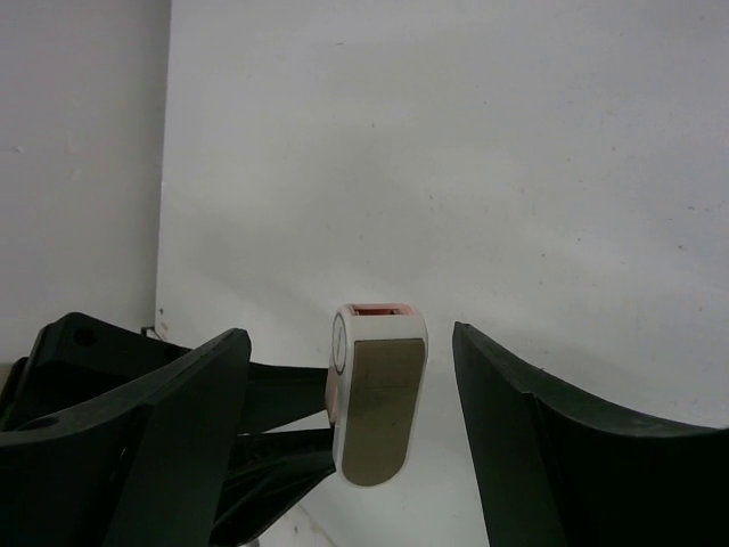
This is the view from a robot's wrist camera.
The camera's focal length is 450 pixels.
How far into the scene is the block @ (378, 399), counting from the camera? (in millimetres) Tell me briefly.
Somewhere near 147 mm.
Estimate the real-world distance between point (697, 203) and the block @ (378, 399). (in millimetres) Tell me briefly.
I'd say 163 mm.
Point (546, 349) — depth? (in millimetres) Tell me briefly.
Estimated at 247 mm.
